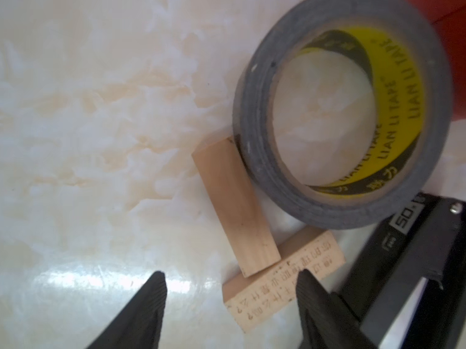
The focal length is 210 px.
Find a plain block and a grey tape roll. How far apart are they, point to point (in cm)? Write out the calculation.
Plain block: pixel (236, 206), depth ≈ 11.7 cm
Grey tape roll: pixel (335, 209), depth ≈ 10.4 cm
Difference across the image ≈ 4.9 cm
Depth difference = 11.7 − 10.4 = 1.3 cm
Distance = √(difference across the image² + depth difference²) = √(4.9² + 1.3²) = 5.1 cm
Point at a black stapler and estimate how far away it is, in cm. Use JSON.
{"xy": [430, 267], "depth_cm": 12.1}
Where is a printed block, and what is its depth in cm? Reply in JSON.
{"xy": [283, 276], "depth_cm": 12.3}
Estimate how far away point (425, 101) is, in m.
0.10
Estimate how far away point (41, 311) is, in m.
0.12
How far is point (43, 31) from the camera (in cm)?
10.8
